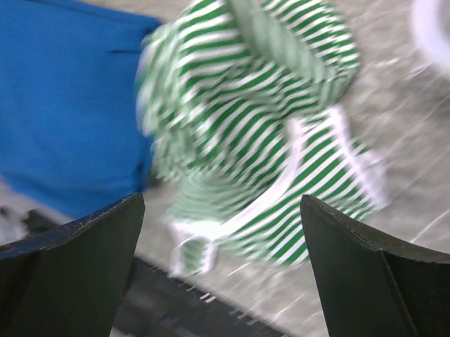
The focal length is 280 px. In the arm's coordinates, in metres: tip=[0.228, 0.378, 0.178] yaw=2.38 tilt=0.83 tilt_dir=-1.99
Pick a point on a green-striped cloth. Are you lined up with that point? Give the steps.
Green-striped cloth: pixel (242, 78)
Going straight down, the gripper lands at: (264, 177)
Error right in the picture ≈ -0.012 m
Error up in the picture ≈ 0.079 m
Picture right, in the arm's axes = (cos(yaw), sin(yaw)) = (cos(2.38), sin(2.38)) = (-0.724, 0.690)
Picture up, in the arm's axes = (-sin(yaw), cos(yaw)) = (-0.690, -0.724)
Move = error right × picture right + error up × picture up = -0.012 × (-0.724, 0.690) + 0.079 × (-0.690, -0.724) = (-0.046, -0.065) m
Target = tip + move = (0.228, 0.378) + (-0.046, -0.065) = (0.182, 0.313) m
Distance to move = √((-0.046)² + (-0.065)²) = 0.080 m
Lined up (within 0.02 m)? 0.080 ≥ 0.02, so no
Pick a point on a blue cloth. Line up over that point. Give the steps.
Blue cloth: pixel (75, 151)
Going straight down, the gripper lands at: (264, 177)
Error right in the picture ≈ -0.251 m
Error up in the picture ≈ 0.018 m
Picture right, in the arm's axes = (cos(yaw), sin(yaw)) = (cos(2.38), sin(2.38)) = (-0.724, 0.690)
Picture up, in the arm's axes = (-sin(yaw), cos(yaw)) = (-0.690, -0.724)
Move = error right × picture right + error up × picture up = -0.251 × (-0.724, 0.690) + 0.018 × (-0.690, -0.724) = (0.169, -0.186) m
Target = tip + move = (0.228, 0.378) + (0.169, -0.186) = (0.397, 0.192) m
Distance to move = √(0.169² + (-0.186)²) = 0.251 m
Already lined up (within 0.02 m)? 0.251 ≥ 0.02, so no
